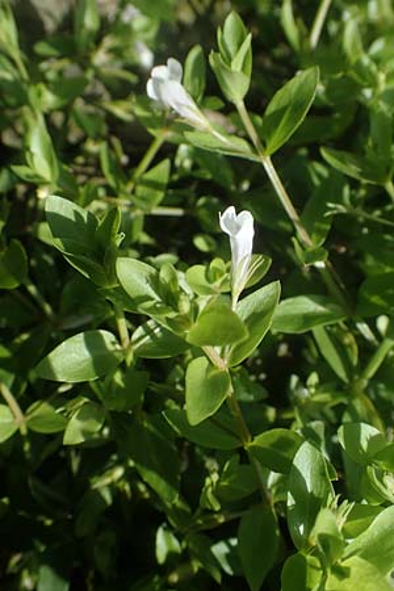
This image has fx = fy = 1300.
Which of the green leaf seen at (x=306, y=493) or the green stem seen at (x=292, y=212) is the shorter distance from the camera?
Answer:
green leaf
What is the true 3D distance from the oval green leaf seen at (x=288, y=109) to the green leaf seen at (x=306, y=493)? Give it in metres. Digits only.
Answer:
0.050
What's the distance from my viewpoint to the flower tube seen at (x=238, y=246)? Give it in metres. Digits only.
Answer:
0.138
